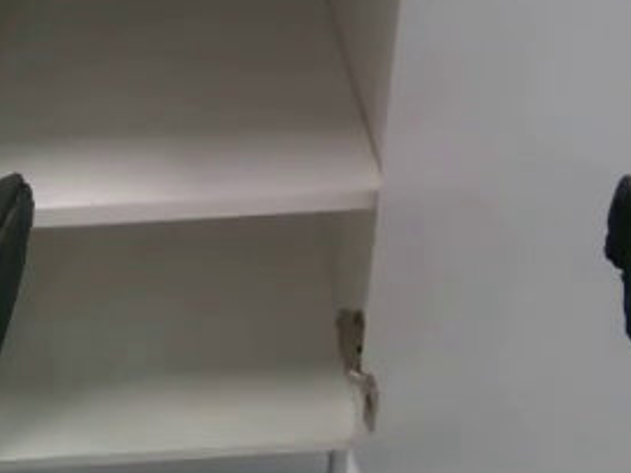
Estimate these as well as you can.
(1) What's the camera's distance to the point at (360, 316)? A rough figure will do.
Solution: About 64 cm.
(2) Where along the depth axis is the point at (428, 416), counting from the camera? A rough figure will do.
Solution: About 49 cm.
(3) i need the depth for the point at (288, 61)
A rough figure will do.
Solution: About 63 cm.
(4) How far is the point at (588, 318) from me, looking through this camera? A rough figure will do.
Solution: About 29 cm.
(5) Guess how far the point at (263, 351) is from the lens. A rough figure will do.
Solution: About 74 cm.
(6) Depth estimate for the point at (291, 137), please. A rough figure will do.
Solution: About 56 cm.
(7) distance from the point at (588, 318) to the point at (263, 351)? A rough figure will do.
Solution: About 48 cm.
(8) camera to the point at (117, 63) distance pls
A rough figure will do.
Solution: About 62 cm.
